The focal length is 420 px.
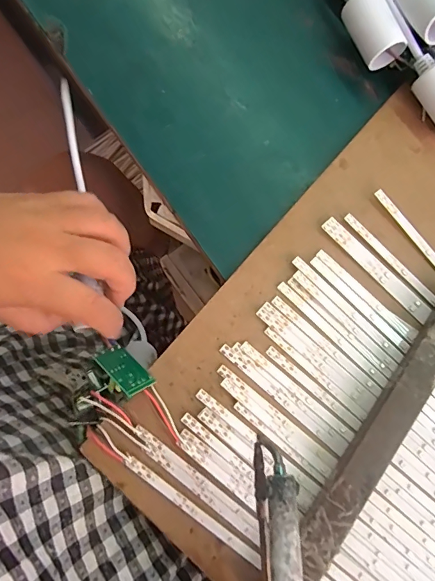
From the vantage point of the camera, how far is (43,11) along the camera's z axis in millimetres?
310

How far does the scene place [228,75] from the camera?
0.29 m

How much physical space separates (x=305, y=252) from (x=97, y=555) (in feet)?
0.70

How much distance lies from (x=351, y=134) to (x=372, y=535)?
0.25 m

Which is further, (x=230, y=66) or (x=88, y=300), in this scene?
(x=230, y=66)

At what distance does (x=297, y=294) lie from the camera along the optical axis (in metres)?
0.26

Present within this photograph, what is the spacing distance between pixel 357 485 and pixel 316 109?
24.0cm

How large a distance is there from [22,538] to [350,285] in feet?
0.72

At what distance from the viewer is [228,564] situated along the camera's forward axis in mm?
238

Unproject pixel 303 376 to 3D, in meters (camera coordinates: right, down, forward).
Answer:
(0.053, 0.052, 0.254)

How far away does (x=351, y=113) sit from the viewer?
0.28m

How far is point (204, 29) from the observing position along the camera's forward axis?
0.30m

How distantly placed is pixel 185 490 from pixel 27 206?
19.2 cm

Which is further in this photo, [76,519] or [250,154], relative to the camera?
[250,154]

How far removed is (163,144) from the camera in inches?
11.20

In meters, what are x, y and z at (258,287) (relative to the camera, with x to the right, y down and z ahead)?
(0.026, -0.002, 0.263)

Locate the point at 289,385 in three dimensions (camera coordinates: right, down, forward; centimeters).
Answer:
(4.4, 5.8, 25.3)

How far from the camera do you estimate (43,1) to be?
309 millimetres

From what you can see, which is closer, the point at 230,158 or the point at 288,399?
the point at 288,399

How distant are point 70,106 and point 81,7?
0.07 metres

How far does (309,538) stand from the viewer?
22.3 centimetres
